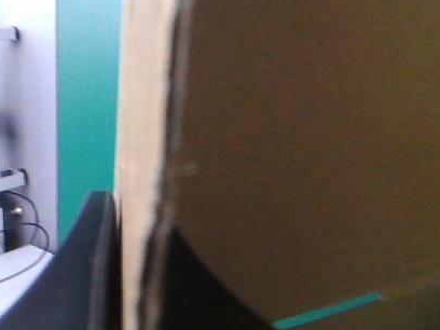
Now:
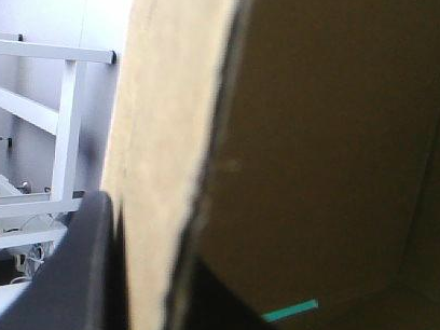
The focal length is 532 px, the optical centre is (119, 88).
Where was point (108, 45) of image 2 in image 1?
[8, 22]
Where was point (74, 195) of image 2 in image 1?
[2, 175]
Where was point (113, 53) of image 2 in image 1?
[16, 29]
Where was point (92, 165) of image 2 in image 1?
[14, 143]
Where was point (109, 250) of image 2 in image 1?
on the gripper
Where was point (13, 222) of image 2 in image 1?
out of view
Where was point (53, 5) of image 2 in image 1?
out of view
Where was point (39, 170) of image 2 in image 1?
out of view
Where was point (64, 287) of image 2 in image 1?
on the gripper
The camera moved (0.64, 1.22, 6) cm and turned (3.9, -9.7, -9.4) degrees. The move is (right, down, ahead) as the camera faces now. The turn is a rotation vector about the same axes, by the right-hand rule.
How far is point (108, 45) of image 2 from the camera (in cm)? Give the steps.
In image 1: (8, 22)
Lens distortion: small
With the camera's turn undone = (8, 22) rotated by (-3.9, 9.7, 9.4) degrees = (109, 50)
Disparity in y = 50 - 45 = 5 px, too small to triangulate
Depth ~ 199.2 cm
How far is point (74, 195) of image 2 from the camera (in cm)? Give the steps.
In image 1: (2, 175)
Lens distortion: small
With the camera's turn undone = (2, 175) rotated by (-3.9, 9.7, 9.4) degrees = (77, 197)
Disparity in x = 77 - 74 = 3 px, too small to triangulate
Depth ~ 204.8 cm
